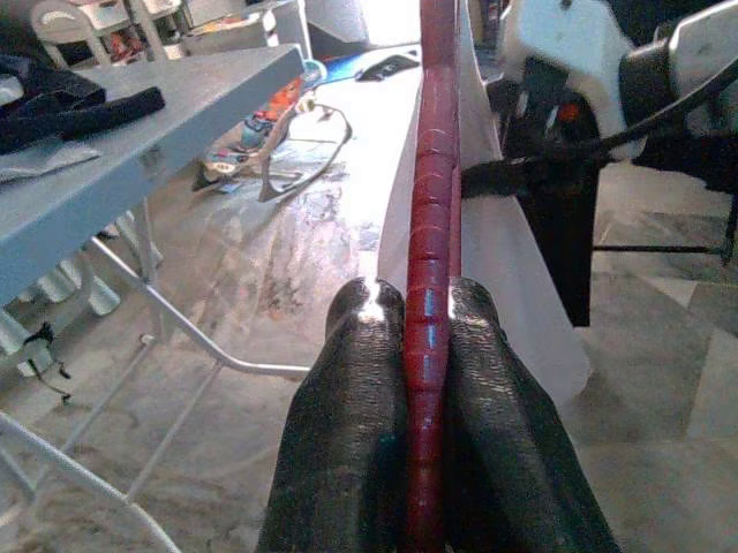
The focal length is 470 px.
**Question:** i need the depth for the floor seen at 311,230
Answer in inches. Return JSON.
**Answer:** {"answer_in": 63.1}

**Question:** i need the depth for the point at 87,520
Answer in inches. Return JSON.
**Answer:** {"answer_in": 37.0}

**Question:** i need the depth for the point at 656,269
Answer in inches. Return JSON.
**Answer:** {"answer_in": 48.5}

**Question:** i need the depth for the point at 309,453
Answer in inches. Return JSON.
**Answer:** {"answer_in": 2.2}

**Question:** i need the depth for the point at 637,474
Answer in inches. Return JSON.
**Answer:** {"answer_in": 33.9}

